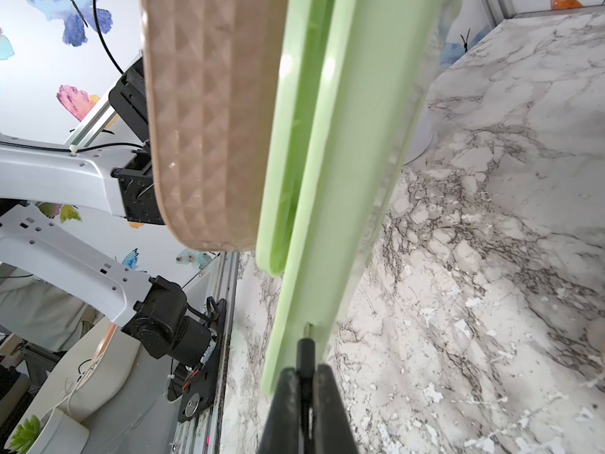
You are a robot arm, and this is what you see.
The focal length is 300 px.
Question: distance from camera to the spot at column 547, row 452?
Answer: about 0.196 m

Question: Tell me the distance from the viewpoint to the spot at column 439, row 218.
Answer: about 0.369 m

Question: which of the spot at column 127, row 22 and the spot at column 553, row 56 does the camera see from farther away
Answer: the spot at column 127, row 22

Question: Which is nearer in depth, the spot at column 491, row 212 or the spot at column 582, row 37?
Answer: the spot at column 491, row 212

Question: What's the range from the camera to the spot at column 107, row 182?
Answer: about 0.286 m

